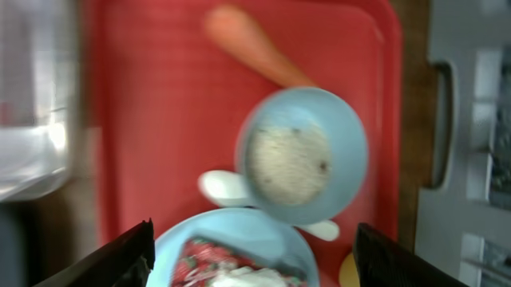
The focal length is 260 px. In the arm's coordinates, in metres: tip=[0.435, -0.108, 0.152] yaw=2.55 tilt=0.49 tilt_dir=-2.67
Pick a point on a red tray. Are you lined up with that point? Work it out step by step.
Red tray: pixel (176, 94)
Spot straight below the gripper: (214, 174)
Error right in the image ≈ -0.034 m
Error up in the image ≈ 0.074 m
Image right, in the arm's axes = (cos(yaw), sin(yaw)) = (cos(2.55), sin(2.55)) = (-0.830, 0.558)
Image up, in the arm's axes = (-sin(yaw), cos(yaw)) = (-0.558, -0.830)
Move = error right × image right + error up × image up = -0.034 × (-0.830, 0.558) + 0.074 × (-0.558, -0.830) = (-0.013, -0.080) m
New position = tip + move = (0.435, -0.108) + (-0.013, -0.080) = (0.422, -0.188) m
Distance to move = √((-0.013)² + (-0.080)²) = 0.081 m
Lined up (within 0.02 m)? 0.081 ≥ 0.02, so no
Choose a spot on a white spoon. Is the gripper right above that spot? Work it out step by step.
White spoon: pixel (220, 182)
Spot straight below the gripper: (214, 174)
Error right in the image ≈ 0.006 m
Error up in the image ≈ -0.008 m
Image right, in the arm's axes = (cos(yaw), sin(yaw)) = (cos(2.55), sin(2.55)) = (-0.830, 0.558)
Image up, in the arm's axes = (-sin(yaw), cos(yaw)) = (-0.558, -0.830)
Move = error right × image right + error up × image up = 0.006 × (-0.830, 0.558) + (-0.008) × (-0.558, -0.830) = (-0.001, 0.010) m
New position = tip + move = (0.435, -0.108) + (-0.001, 0.010) = (0.434, -0.098) m
Distance to move = √((-0.001)² + 0.010²) = 0.010 m
Lined up (within 0.02 m)? 0.010 < 0.02, so yes
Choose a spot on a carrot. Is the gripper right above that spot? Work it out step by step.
Carrot: pixel (233, 30)
Spot straight below the gripper: (214, 174)
Error right in the image ≈ 0.012 m
Error up in the image ≈ 0.122 m
Image right, in the arm's axes = (cos(yaw), sin(yaw)) = (cos(2.55), sin(2.55)) = (-0.830, 0.558)
Image up, in the arm's axes = (-sin(yaw), cos(yaw)) = (-0.558, -0.830)
Move = error right × image right + error up × image up = 0.012 × (-0.830, 0.558) + 0.122 × (-0.558, -0.830) = (-0.078, -0.095) m
New position = tip + move = (0.435, -0.108) + (-0.078, -0.095) = (0.357, -0.203) m
Distance to move = √((-0.078)² + (-0.095)²) = 0.123 m
Lined up (within 0.02 m)? 0.123 ≥ 0.02, so no
